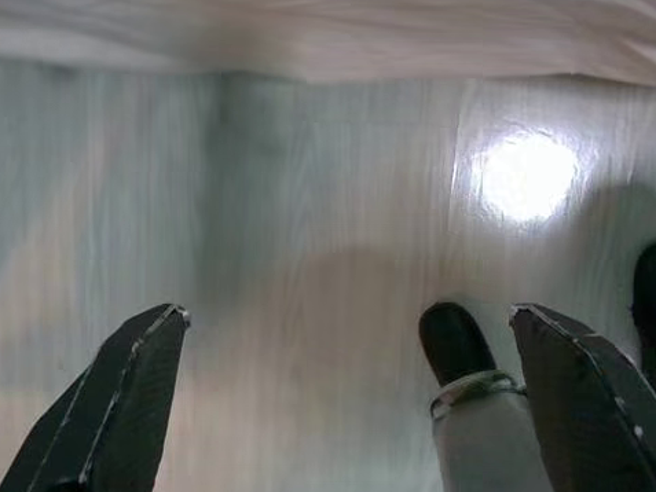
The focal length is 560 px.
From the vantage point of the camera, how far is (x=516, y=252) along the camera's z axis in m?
0.616

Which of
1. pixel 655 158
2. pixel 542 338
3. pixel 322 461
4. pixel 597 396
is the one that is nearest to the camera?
pixel 597 396

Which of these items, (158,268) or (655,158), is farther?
(158,268)

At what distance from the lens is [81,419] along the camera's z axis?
73 mm

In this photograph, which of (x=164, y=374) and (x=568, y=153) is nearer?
(x=164, y=374)

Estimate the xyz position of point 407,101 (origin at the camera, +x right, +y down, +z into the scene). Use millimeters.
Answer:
(87, -158, 615)

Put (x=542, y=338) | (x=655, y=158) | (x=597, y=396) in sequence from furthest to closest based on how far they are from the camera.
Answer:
(x=655, y=158)
(x=542, y=338)
(x=597, y=396)

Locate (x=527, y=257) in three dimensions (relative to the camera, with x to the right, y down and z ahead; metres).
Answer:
(0.215, 0.013, 0.615)

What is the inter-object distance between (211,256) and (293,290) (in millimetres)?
109

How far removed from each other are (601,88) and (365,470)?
0.501 metres

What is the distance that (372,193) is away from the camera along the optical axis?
634mm

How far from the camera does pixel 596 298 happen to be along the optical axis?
0.609m

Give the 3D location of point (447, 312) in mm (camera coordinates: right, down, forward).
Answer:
(131, 73, 621)

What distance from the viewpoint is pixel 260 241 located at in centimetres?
66.4

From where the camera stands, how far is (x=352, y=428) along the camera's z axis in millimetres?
675

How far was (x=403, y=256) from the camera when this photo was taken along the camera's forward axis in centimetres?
63.7

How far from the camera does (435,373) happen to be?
62.2 cm

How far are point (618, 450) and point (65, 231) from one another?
2.441 ft

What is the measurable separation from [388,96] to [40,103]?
17.16 inches

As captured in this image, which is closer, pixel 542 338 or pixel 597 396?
pixel 597 396

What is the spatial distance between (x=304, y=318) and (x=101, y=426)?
1.964 feet

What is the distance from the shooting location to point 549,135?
1.962ft

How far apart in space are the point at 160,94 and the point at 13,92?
0.207m
